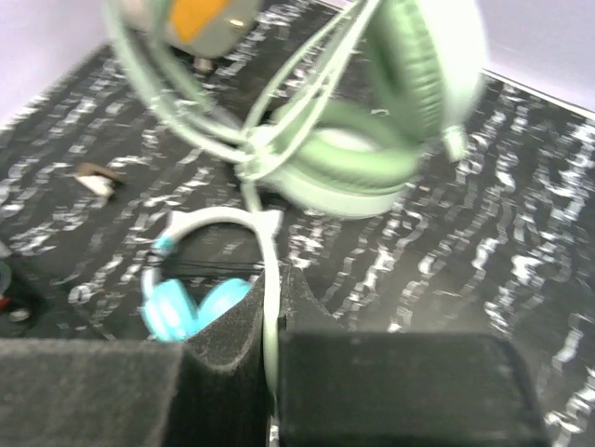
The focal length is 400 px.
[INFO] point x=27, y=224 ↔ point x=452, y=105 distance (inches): 26.7
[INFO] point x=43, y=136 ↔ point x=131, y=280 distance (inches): 13.8
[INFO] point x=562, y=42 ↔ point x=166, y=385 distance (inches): 30.0
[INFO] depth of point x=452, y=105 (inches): 8.6
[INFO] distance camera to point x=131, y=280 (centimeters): 59.0
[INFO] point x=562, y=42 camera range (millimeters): 604
